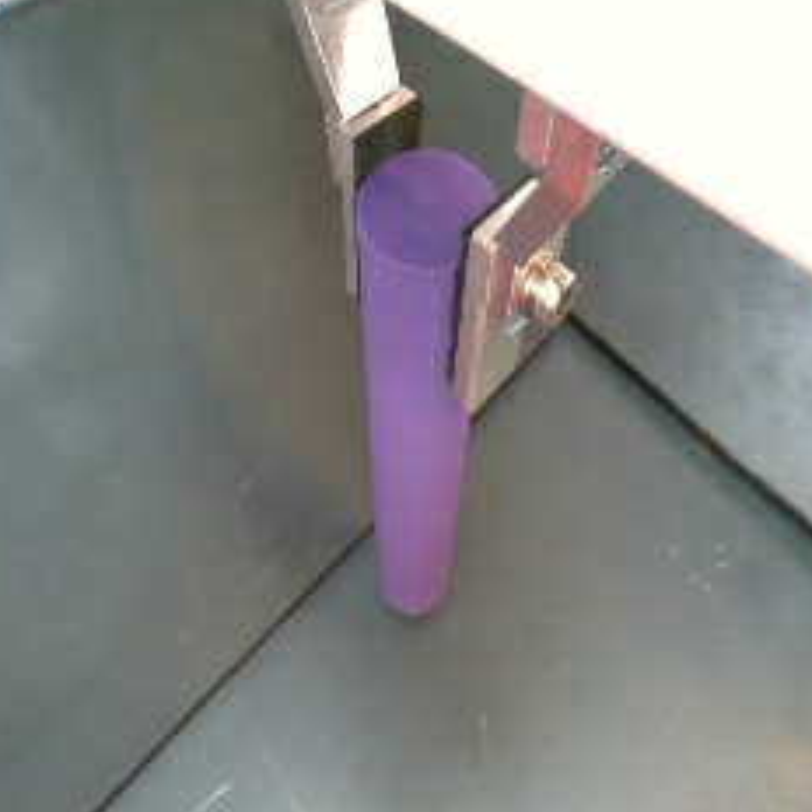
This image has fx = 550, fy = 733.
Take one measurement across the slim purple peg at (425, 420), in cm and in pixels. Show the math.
True size ≈ 16.0 cm
Opposite edges: (425, 152), (425, 610)
Apparent size = 610 − 152 = 458 px
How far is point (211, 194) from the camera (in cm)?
23.0
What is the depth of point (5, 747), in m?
0.20
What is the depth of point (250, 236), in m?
0.24
